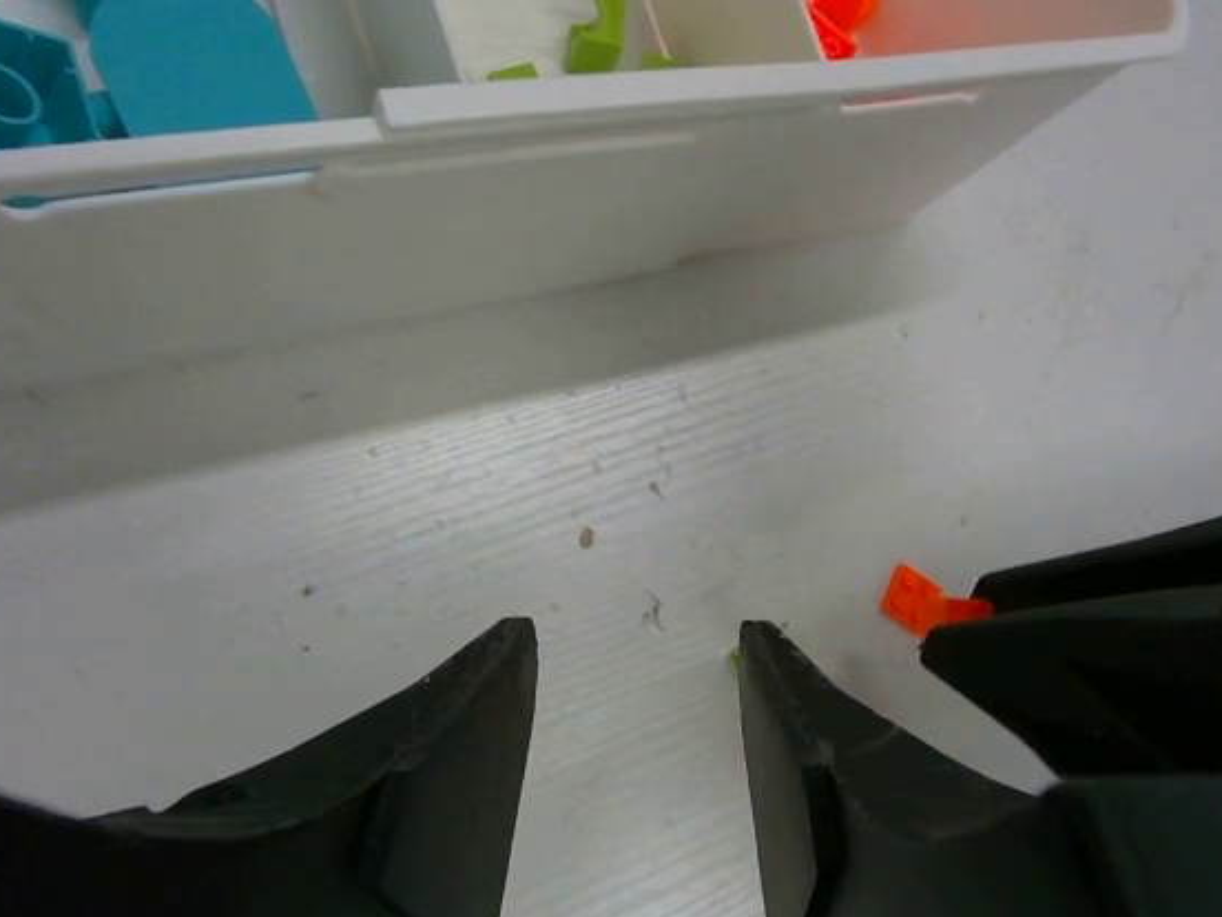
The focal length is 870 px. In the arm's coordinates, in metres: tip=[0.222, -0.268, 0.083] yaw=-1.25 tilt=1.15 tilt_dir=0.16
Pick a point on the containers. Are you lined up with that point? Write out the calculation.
Containers: pixel (634, 189)
Where the gripper would land if lowered vertically: (557, 676)
Offset right in the picture ≈ 0.005 m
Offset up in the picture ≈ 0.109 m
Picture right, in the arm's axes = (cos(yaw), sin(yaw)) = (cos(-1.25), sin(-1.25)) = (0.315, -0.949)
Picture up, in the arm's axes = (-sin(yaw), cos(yaw)) = (0.949, 0.315)
Move = offset right × picture right + offset up × picture up = 0.005 × (0.315, -0.949) + 0.109 × (0.949, 0.315) = (0.105, 0.030) m
Goal = tip + move = (0.222, -0.268) + (0.105, 0.030) = (0.327, -0.238) m
Distance to move = √(0.105² + 0.030²) = 0.109 m
Lined up (within 0.02 m)? 0.109 ≥ 0.02, so no
